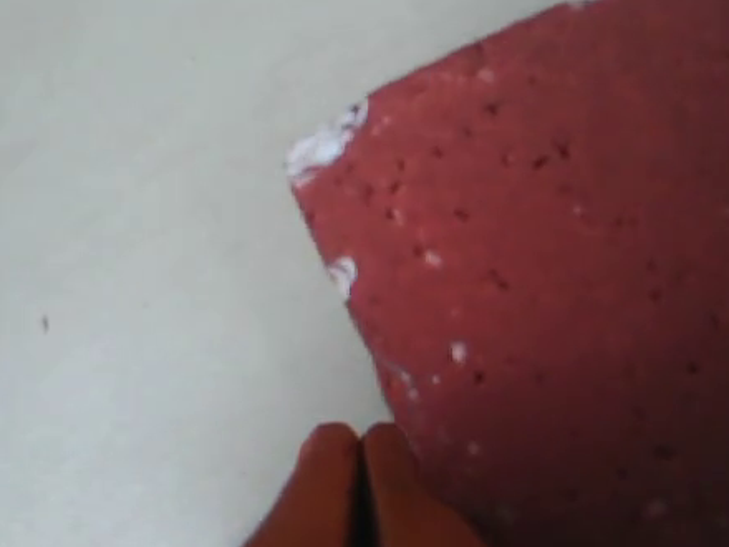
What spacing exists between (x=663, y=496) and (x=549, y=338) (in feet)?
0.08

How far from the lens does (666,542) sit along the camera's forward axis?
10.1 cm

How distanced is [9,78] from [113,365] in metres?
0.06

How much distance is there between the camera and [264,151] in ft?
0.53

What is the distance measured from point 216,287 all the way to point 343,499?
7.7 cm

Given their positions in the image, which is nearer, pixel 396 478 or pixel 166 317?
pixel 396 478

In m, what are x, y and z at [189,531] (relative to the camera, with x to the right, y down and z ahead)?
(-0.034, 0.050, 0.159)

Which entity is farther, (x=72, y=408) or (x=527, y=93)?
(x=72, y=408)

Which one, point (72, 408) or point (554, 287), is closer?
point (554, 287)

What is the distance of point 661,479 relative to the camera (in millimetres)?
101

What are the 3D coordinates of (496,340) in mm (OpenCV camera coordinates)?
(17, 8, 103)

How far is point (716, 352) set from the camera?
0.330ft

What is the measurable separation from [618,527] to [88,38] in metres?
0.13

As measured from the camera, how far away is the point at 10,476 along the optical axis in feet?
0.54

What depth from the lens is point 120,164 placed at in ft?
0.54

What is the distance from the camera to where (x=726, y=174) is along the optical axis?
3.98 inches

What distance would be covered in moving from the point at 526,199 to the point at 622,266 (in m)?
0.01

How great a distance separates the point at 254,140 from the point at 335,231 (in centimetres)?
6.2

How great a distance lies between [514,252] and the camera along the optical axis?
103 mm

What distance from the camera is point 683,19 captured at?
102 millimetres

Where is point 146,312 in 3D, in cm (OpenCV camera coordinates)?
(-4.3, 0.8, 16.2)
